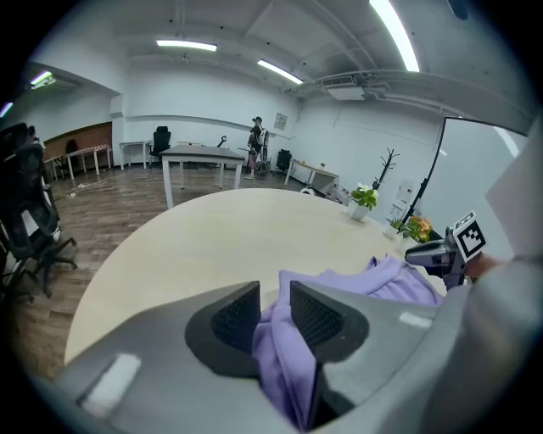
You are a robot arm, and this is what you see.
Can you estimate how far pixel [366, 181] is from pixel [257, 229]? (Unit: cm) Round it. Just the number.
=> 326
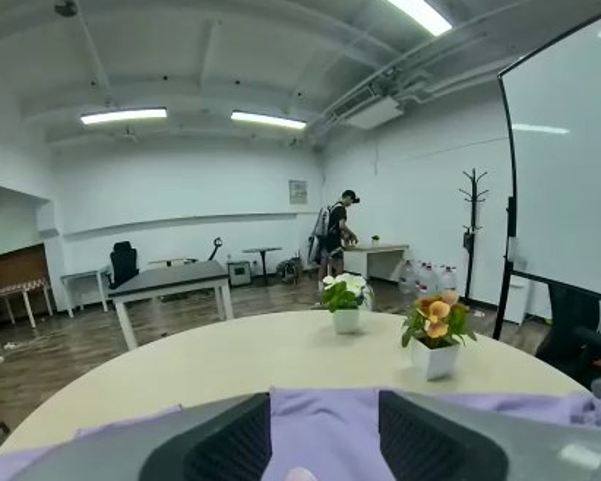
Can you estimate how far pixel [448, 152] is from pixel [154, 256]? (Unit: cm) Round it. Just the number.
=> 522
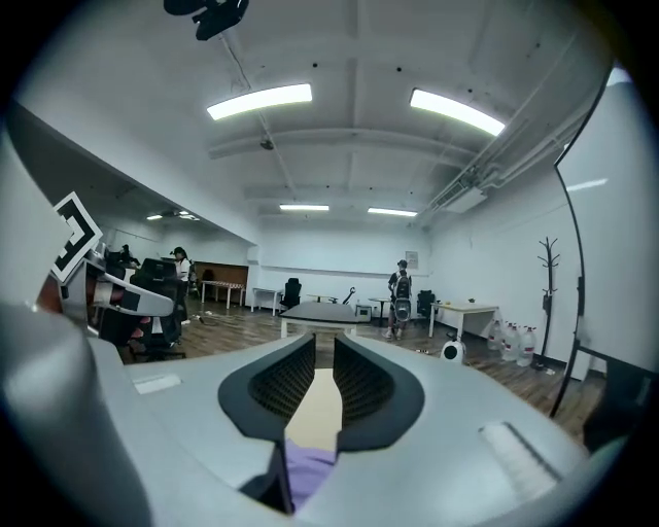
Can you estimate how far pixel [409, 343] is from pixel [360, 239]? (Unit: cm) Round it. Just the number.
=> 321
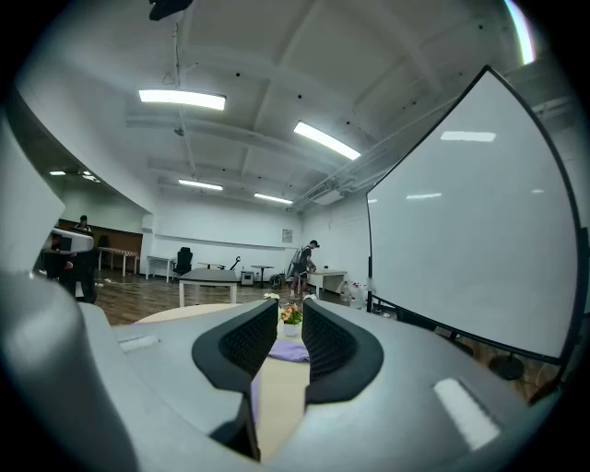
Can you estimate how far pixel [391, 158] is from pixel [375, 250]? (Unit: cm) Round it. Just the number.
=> 288
